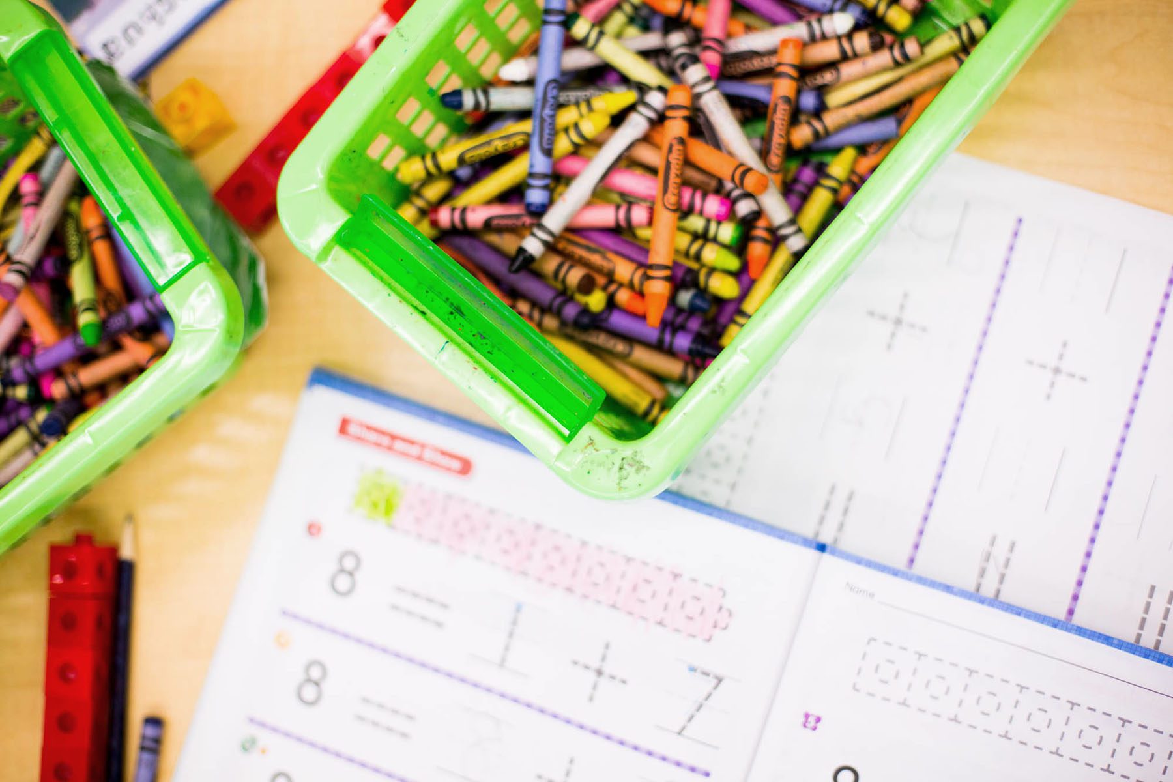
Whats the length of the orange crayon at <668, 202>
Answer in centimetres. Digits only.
7.9
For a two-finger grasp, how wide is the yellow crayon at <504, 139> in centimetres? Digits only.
0.8
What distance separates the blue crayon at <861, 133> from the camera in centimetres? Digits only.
34.8
